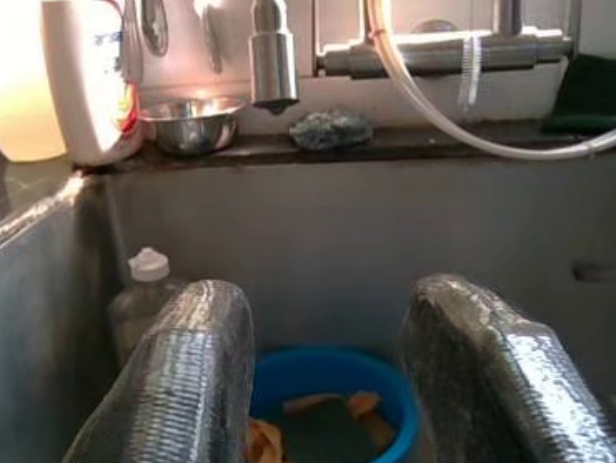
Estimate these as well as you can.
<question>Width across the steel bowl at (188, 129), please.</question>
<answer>7 centimeters</answer>
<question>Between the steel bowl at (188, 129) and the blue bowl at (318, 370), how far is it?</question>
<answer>23 centimeters</answer>
